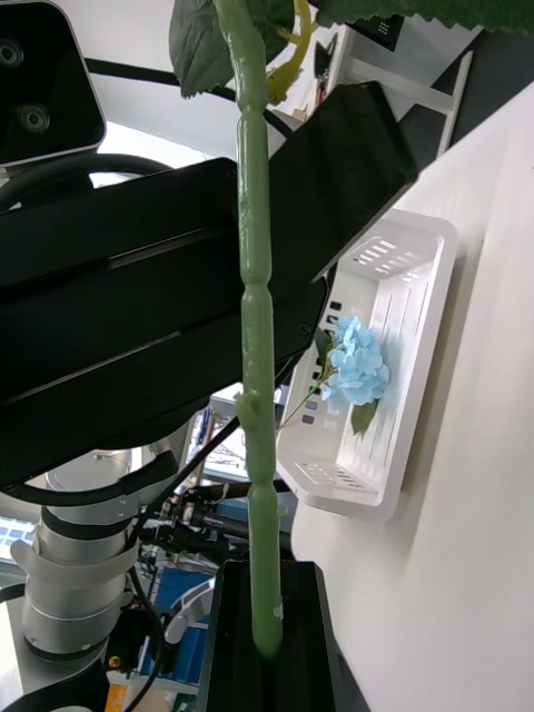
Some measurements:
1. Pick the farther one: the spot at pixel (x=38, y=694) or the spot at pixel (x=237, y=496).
The spot at pixel (x=237, y=496)
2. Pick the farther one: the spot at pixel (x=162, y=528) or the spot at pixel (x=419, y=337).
The spot at pixel (x=162, y=528)
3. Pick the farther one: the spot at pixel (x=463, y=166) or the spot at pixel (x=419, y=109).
The spot at pixel (x=419, y=109)
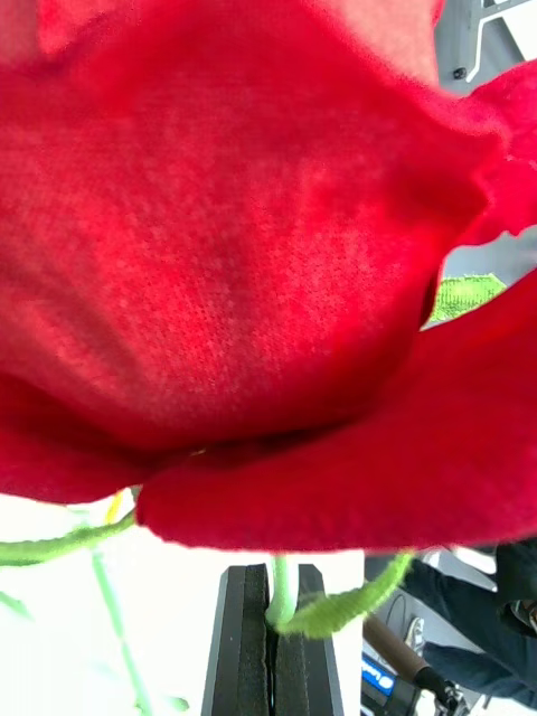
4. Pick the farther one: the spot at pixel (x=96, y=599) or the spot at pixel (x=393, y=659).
The spot at pixel (x=393, y=659)
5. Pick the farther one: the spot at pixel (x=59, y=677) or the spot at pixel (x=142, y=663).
The spot at pixel (x=142, y=663)
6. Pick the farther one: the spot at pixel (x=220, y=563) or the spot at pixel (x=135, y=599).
The spot at pixel (x=220, y=563)
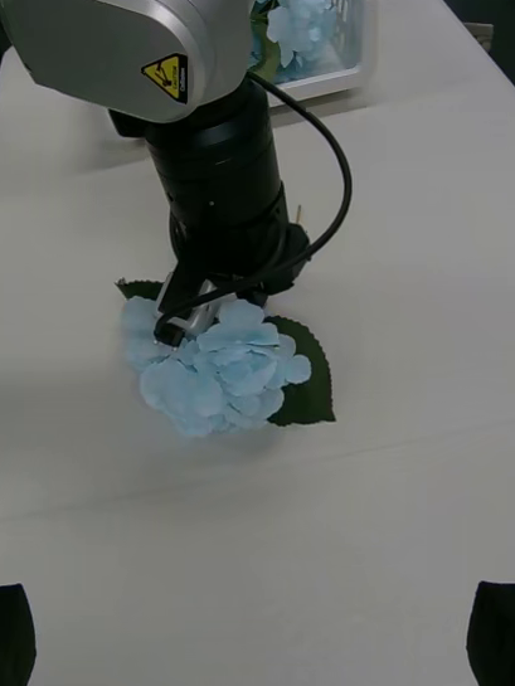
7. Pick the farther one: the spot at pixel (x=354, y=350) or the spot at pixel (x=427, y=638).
The spot at pixel (x=354, y=350)
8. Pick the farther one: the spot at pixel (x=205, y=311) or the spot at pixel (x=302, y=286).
The spot at pixel (x=302, y=286)
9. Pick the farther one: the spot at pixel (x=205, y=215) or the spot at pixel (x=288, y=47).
The spot at pixel (x=288, y=47)
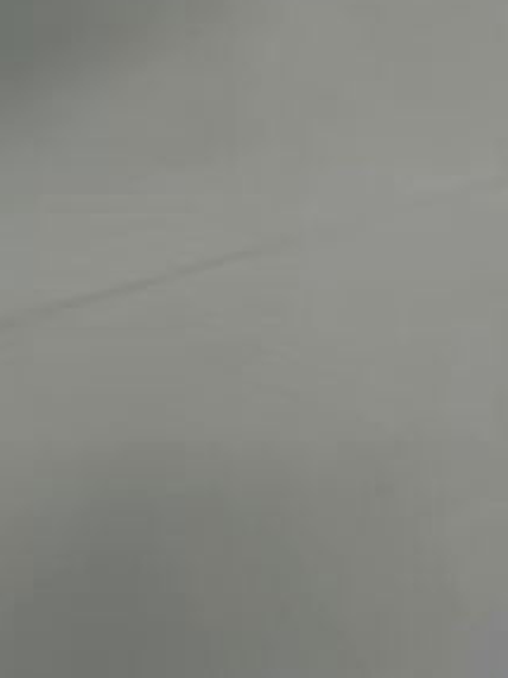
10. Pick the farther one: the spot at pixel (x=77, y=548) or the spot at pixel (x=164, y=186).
The spot at pixel (x=164, y=186)
